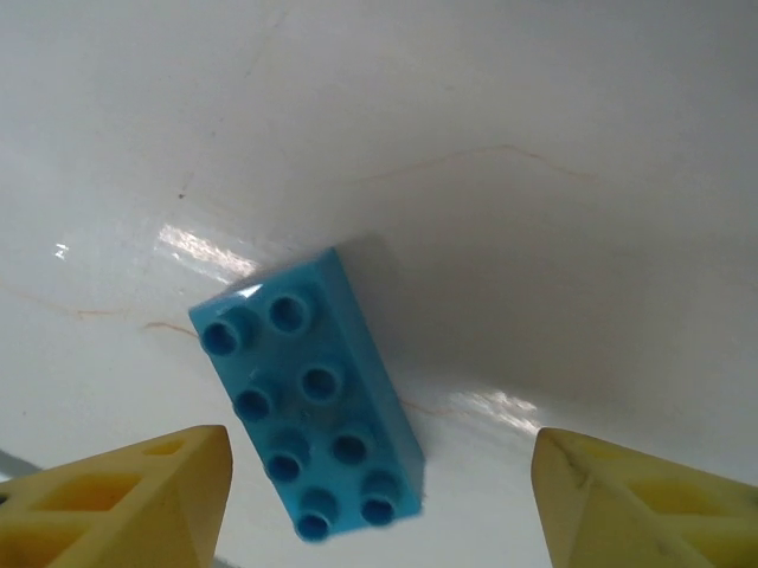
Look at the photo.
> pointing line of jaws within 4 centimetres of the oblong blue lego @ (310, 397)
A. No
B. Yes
B
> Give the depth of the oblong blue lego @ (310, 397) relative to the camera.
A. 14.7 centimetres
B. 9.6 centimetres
B
